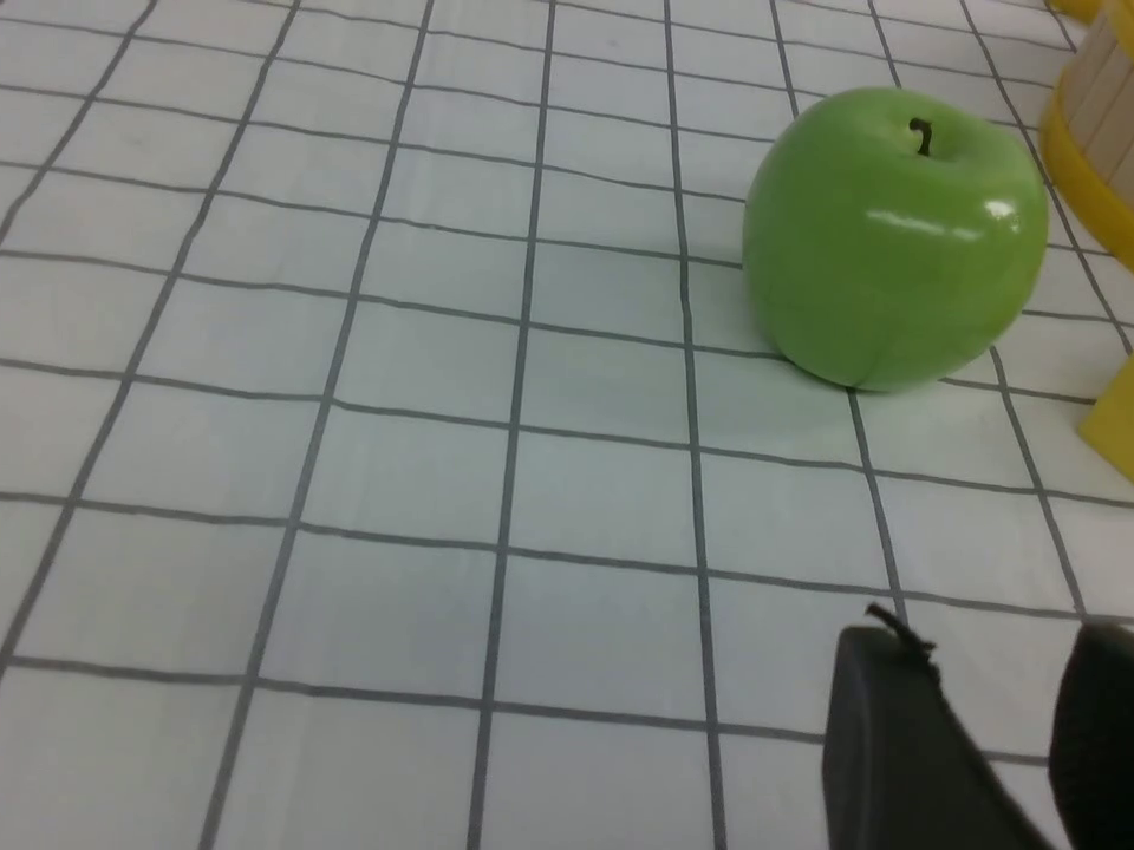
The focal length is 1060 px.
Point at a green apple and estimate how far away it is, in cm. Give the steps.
Pixel: (895, 198)
Endpoints: (835, 382), (944, 103)
Size in pixels = √((944 − 835)² + (382 − 103)²) = 300 px
Actual size ≈ 7.8 cm
Depth = focal length × actual size ÷ size in pixels = 1060 × 7.8 ÷ 300 = 27.6 cm
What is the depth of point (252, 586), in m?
0.235
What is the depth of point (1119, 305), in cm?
36.4
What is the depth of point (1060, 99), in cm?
41.6
